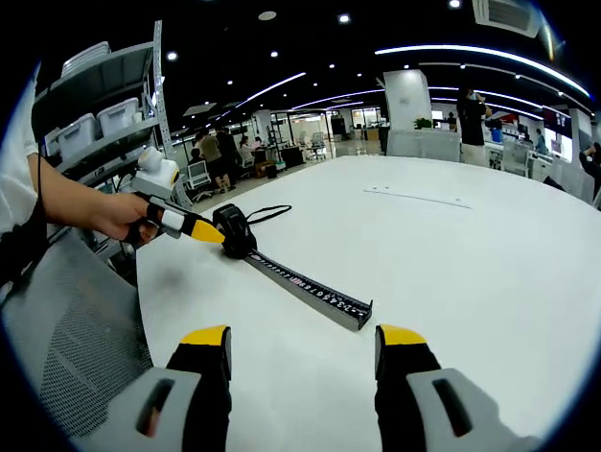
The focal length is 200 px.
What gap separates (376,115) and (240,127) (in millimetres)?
4003

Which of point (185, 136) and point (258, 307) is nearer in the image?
point (258, 307)

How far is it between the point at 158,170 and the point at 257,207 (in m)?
0.330

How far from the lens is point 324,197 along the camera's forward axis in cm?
53.7

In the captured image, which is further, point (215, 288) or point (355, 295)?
point (215, 288)

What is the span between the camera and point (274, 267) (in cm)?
28.2

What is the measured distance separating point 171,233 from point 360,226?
12.72 inches

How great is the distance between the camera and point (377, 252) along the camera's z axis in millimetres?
279

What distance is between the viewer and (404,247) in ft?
0.903

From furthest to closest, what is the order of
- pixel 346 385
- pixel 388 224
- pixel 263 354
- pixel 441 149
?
pixel 441 149, pixel 388 224, pixel 263 354, pixel 346 385

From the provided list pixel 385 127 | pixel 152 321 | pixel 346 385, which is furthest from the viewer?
pixel 385 127

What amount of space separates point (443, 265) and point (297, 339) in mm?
207

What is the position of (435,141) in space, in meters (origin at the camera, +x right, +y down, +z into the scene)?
(0.704, -0.451, 0.824)

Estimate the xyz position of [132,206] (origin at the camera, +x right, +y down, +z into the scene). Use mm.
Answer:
(-251, -31, 226)

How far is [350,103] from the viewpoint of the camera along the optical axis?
16.458ft

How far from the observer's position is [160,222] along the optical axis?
250mm

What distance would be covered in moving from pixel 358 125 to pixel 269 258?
596.0cm

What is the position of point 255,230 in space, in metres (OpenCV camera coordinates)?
(-0.096, 0.010, 0.427)

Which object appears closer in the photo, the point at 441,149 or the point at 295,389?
the point at 295,389

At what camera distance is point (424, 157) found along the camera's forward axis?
892 millimetres

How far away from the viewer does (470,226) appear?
0.917 ft

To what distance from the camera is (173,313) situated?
23.1 centimetres

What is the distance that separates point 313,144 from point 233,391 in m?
5.479
